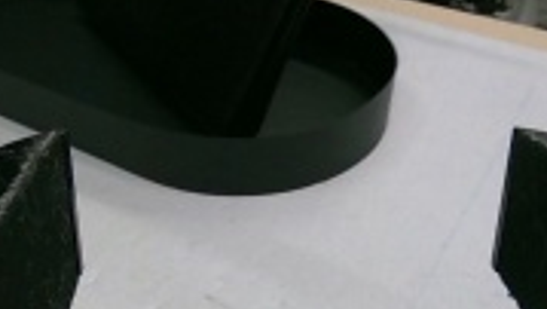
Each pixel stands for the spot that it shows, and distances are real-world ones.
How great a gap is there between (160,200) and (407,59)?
0.18 meters

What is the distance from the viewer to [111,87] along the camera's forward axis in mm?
355

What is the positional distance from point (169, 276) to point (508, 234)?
0.15 m

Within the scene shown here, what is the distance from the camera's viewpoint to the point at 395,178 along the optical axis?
29.7cm

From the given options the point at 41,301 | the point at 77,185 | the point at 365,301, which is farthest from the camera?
the point at 77,185

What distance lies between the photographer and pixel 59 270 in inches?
3.93

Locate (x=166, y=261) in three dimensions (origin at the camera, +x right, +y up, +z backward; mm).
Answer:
(-41, -41, -249)

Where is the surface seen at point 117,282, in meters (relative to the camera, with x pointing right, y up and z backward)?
(-0.058, -0.047, -0.240)

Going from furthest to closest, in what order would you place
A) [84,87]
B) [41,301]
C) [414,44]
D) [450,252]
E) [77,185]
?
[414,44]
[84,87]
[77,185]
[450,252]
[41,301]

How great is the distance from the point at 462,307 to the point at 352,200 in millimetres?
68

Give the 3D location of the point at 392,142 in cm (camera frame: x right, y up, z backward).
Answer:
(5.6, 0.5, -32.2)

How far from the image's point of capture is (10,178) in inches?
3.54

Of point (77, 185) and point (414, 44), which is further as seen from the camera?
point (414, 44)

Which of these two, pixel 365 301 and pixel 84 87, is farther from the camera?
pixel 84 87

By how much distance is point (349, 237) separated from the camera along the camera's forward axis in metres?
0.27

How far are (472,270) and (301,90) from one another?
14.6cm

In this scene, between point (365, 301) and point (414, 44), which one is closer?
point (365, 301)

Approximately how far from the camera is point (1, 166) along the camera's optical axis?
0.312 ft

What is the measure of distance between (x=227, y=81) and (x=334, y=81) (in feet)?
0.27

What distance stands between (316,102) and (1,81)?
15.6cm

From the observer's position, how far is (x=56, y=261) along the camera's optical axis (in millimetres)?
99

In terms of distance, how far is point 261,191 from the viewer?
11.14 inches

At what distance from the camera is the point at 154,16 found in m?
0.35
